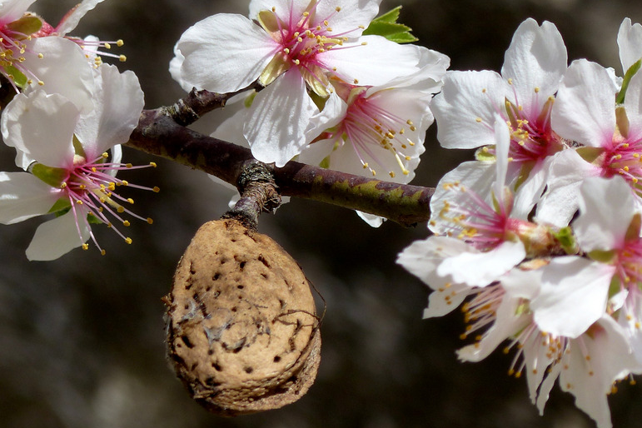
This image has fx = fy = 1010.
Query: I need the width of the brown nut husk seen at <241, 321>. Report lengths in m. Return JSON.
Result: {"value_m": 0.023}
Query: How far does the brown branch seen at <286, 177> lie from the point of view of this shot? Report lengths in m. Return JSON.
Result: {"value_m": 0.189}
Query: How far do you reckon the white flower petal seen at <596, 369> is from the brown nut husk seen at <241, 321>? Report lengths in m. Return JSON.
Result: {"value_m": 0.056}
